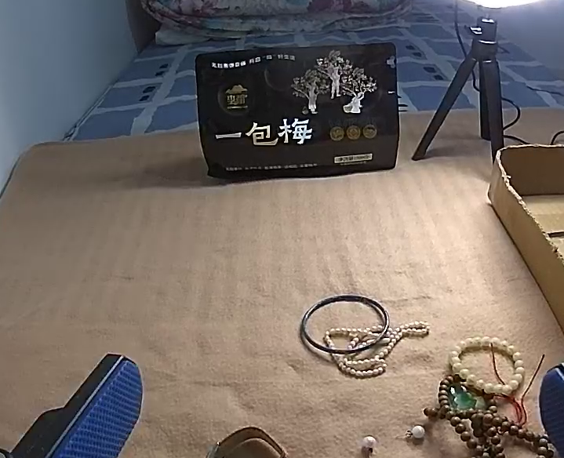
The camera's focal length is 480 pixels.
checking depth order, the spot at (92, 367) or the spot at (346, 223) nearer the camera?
the spot at (92, 367)

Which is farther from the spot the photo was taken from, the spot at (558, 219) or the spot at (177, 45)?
the spot at (177, 45)

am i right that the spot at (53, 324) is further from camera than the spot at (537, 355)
yes

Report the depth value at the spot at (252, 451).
12.0 inches

